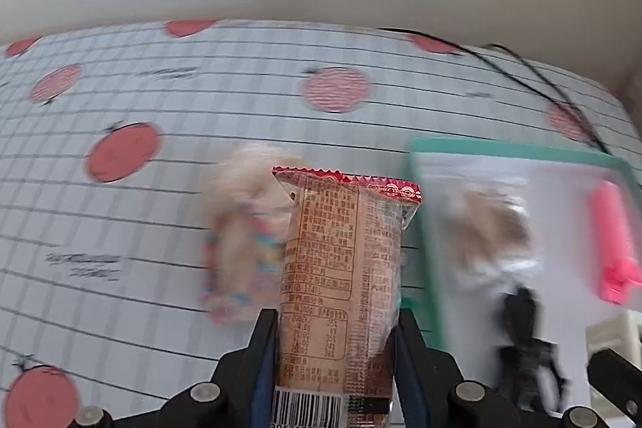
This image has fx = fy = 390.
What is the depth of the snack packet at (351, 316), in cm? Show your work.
True size ≈ 3.5 cm
Opposite edges: (277, 311), (397, 320)
Size in the image = sqrt((397 - 277)^2 + (320 - 311)^2) = 120 px
Distance = focal length * true size / size in the image = 390 * 3.5 / 120 = 11.4 cm
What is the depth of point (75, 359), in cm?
19.8
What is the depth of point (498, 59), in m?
0.404
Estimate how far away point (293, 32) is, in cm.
39.3
